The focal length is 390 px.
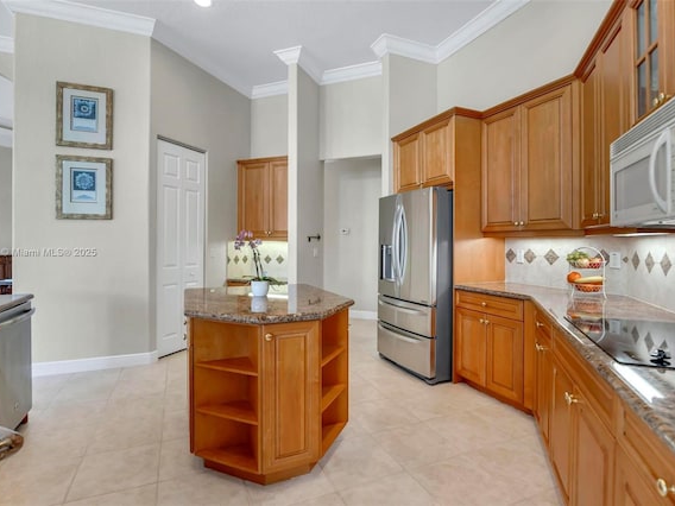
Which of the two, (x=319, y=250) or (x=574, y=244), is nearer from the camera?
(x=574, y=244)

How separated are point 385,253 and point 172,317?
246 cm

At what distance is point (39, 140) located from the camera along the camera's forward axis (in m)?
3.50

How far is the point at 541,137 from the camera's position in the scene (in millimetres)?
2949

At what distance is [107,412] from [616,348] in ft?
10.2

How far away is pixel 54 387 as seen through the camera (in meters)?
3.23

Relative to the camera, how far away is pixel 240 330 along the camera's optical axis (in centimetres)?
218

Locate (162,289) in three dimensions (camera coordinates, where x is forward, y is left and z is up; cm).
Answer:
(415, 190, -39)

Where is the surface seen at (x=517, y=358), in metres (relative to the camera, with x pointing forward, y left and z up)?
(2.83, -1.28, -0.75)

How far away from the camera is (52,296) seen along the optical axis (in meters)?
3.56

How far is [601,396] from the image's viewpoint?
1.26 metres

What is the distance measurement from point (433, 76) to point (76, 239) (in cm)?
411

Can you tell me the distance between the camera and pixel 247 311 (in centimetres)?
196

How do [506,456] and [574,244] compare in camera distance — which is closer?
[506,456]

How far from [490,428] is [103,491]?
7.50ft

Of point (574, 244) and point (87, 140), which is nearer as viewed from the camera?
point (574, 244)

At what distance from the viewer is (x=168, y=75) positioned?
4099 mm

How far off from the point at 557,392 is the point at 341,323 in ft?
3.91

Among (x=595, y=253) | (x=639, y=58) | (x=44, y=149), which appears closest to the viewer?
(x=639, y=58)

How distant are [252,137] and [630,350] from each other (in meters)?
5.18

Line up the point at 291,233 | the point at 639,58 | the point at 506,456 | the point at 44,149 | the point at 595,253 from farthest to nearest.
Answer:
the point at 291,233
the point at 44,149
the point at 595,253
the point at 506,456
the point at 639,58

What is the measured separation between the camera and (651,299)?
2321mm

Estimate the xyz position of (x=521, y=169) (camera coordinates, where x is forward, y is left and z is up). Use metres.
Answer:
(3.11, -1.43, 0.66)
